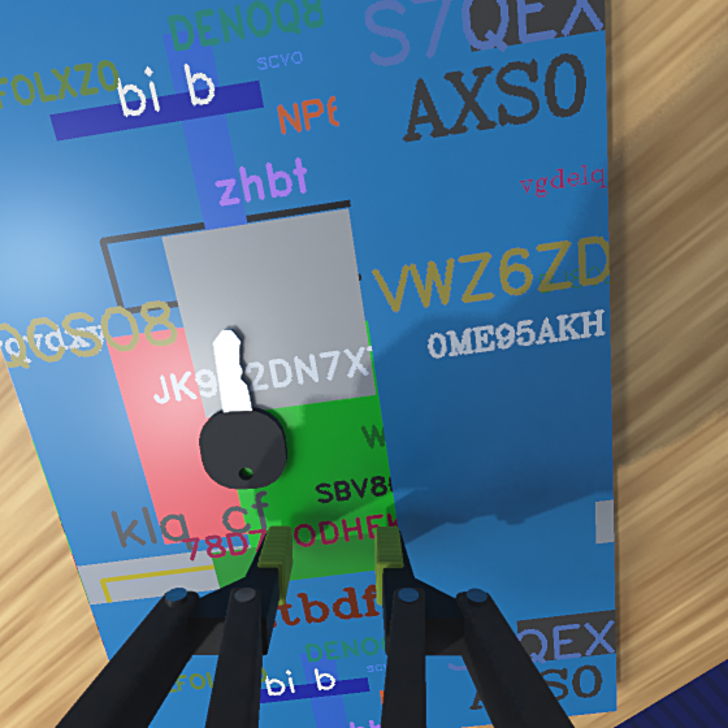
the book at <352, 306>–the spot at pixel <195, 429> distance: 5.6 cm
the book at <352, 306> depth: 13.7 cm
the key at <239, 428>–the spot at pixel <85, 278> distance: 5.5 cm
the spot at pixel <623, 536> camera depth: 16.7 cm
